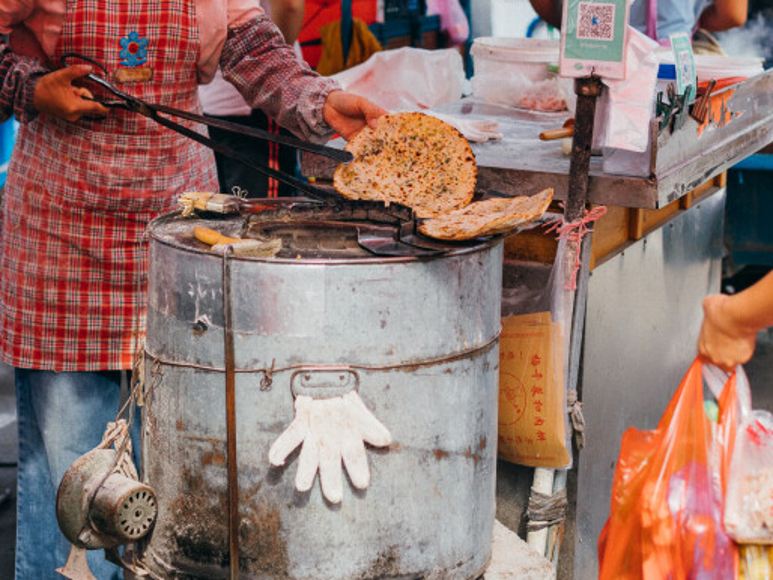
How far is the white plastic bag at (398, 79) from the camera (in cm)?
341.2
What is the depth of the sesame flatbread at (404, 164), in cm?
241.6
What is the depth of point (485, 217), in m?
2.197
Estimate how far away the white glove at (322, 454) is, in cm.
197.9
